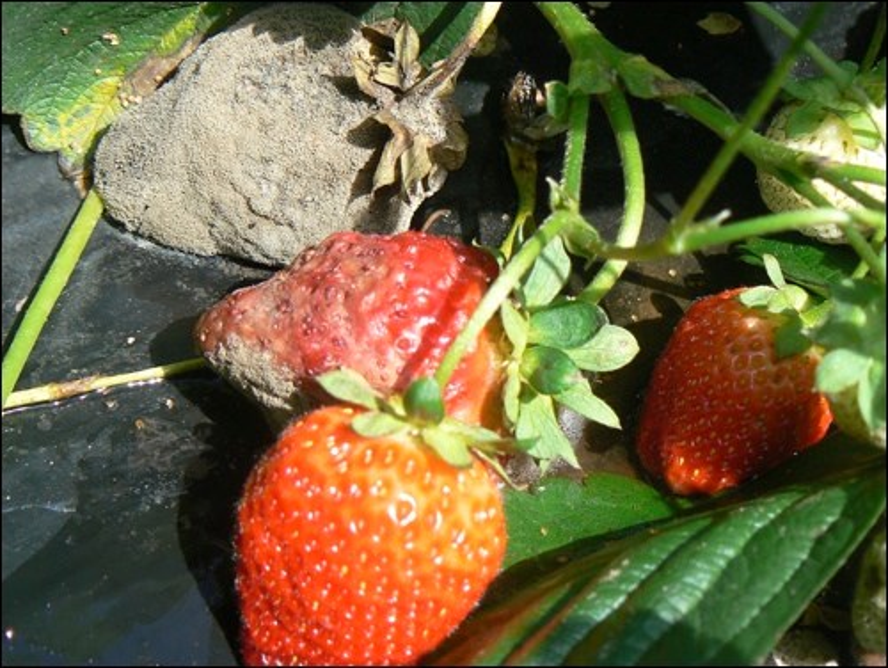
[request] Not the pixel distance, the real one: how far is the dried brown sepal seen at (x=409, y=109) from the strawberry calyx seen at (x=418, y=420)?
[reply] 6.2 centimeters
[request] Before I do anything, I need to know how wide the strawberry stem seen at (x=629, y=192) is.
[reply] 0.3 centimeters
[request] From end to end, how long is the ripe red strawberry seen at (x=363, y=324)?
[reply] 3.8 centimeters
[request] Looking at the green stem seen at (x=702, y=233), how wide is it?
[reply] 0.3 centimeters
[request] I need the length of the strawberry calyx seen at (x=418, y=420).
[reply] 2.6 centimeters
